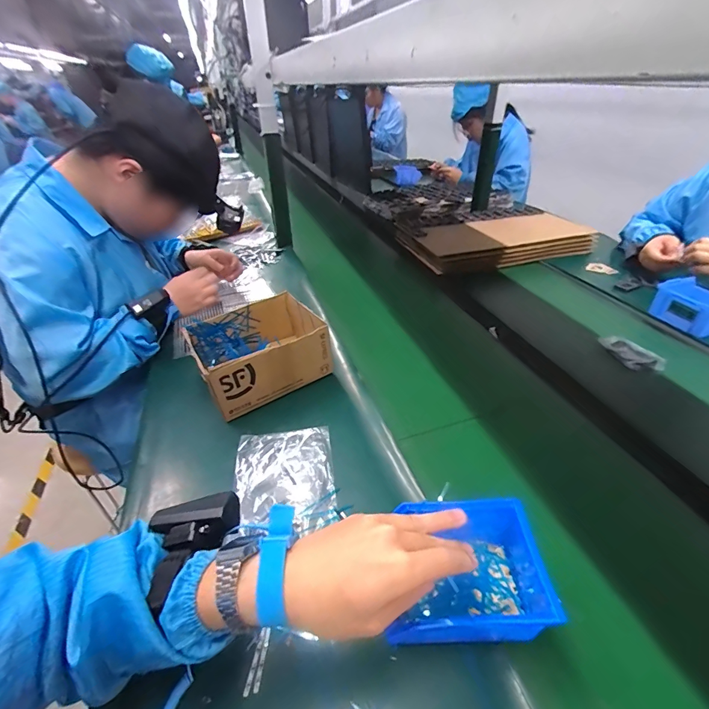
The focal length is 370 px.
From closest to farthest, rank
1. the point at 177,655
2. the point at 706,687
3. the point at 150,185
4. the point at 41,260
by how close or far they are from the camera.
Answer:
the point at 177,655 < the point at 706,687 < the point at 41,260 < the point at 150,185

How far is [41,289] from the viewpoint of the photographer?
1.988 feet

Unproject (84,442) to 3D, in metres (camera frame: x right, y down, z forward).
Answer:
(-0.570, 0.185, 0.789)

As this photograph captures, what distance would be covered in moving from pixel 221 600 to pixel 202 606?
0.020 meters

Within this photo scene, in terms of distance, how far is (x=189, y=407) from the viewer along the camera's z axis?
622 mm

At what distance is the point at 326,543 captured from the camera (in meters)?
0.279

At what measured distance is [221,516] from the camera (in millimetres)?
314

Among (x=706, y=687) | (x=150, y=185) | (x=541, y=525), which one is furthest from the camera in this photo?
(x=150, y=185)

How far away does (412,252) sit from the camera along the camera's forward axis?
100.7cm

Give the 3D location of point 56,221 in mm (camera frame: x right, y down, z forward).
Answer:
(-508, -226, 637)

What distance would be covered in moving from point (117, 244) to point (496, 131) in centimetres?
110.2

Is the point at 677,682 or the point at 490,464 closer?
the point at 677,682

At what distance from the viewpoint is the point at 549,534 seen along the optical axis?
1.599 ft

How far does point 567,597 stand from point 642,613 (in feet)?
0.235

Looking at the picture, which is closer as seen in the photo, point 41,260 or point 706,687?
point 706,687

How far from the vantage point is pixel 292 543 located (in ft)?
0.927

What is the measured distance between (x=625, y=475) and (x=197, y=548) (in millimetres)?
505

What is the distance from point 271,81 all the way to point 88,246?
0.635 m

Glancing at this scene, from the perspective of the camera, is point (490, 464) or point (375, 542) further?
point (490, 464)

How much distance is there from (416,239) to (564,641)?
0.884m

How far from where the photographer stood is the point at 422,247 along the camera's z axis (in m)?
0.990

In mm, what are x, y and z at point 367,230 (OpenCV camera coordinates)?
(50, -480, 1449)

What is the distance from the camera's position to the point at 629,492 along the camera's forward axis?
0.467 meters
